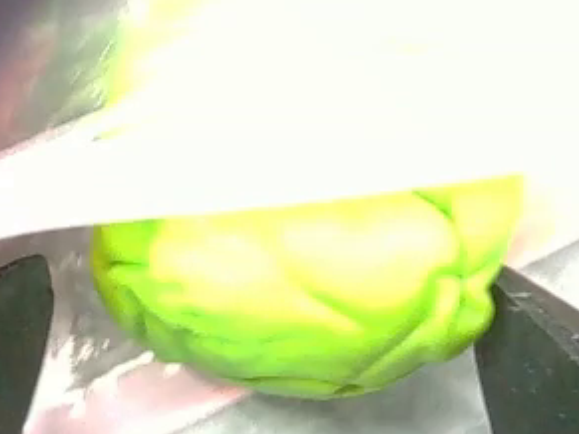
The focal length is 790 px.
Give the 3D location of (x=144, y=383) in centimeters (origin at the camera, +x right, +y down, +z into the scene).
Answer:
(-3.0, 3.5, 16.5)

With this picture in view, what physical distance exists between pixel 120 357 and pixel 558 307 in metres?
0.09

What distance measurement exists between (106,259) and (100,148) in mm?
19

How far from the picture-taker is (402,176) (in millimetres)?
126

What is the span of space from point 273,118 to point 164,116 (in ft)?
0.06

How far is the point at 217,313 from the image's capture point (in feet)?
0.40

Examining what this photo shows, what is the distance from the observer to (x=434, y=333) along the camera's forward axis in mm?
126

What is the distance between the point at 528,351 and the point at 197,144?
61 mm

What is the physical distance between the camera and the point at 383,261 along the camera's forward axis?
12.1 centimetres

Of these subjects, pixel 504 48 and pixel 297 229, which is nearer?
pixel 297 229

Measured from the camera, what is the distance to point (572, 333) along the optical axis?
0.11 m

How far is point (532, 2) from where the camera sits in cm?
16.6

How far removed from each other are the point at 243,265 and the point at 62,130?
0.06m

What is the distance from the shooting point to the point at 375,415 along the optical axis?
164mm

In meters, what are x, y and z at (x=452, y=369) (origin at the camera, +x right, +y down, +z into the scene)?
(0.034, 0.031, 0.164)

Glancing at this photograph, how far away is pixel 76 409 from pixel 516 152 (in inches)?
4.05

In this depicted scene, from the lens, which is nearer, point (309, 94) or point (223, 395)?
point (309, 94)

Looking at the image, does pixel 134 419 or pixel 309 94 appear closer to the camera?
pixel 309 94

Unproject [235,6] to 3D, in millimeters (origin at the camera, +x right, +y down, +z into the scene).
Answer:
(-10, -39, 142)

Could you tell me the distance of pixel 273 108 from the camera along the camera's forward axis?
131mm

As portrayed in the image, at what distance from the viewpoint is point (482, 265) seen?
131 millimetres
